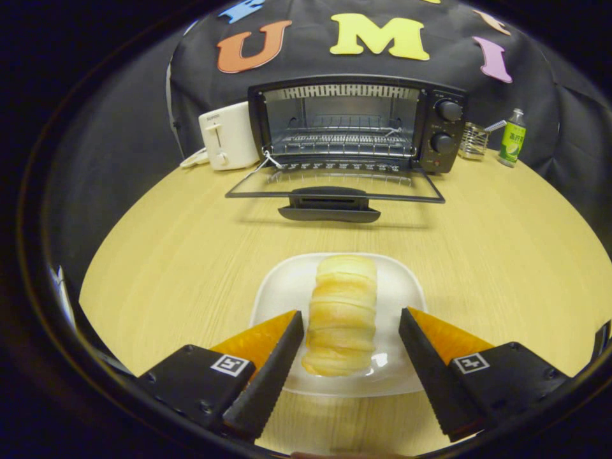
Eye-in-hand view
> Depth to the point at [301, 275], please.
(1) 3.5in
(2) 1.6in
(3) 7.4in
3
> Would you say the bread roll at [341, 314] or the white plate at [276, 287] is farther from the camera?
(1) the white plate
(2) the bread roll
1
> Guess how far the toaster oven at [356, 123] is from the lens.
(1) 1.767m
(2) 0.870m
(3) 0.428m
3
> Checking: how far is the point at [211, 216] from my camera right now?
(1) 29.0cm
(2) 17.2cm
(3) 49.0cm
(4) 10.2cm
1
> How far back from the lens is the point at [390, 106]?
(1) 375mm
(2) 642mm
1
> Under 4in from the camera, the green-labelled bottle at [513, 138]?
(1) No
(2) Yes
1
